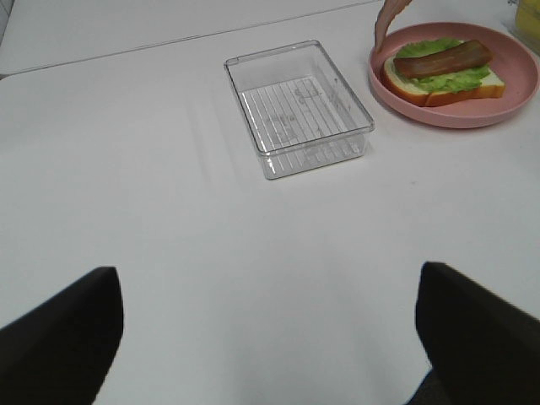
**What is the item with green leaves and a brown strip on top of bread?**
It is an open sandwich with lettuce and what looks like bacon.

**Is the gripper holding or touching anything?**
No, the gripper is open and isn't holding or touching anything.

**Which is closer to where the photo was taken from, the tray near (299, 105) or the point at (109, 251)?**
the point at (109, 251)

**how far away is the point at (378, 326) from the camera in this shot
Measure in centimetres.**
35.7 cm

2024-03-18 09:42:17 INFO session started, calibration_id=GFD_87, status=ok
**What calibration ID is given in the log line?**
GFD_87

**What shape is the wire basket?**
The wire basket is rectangular.

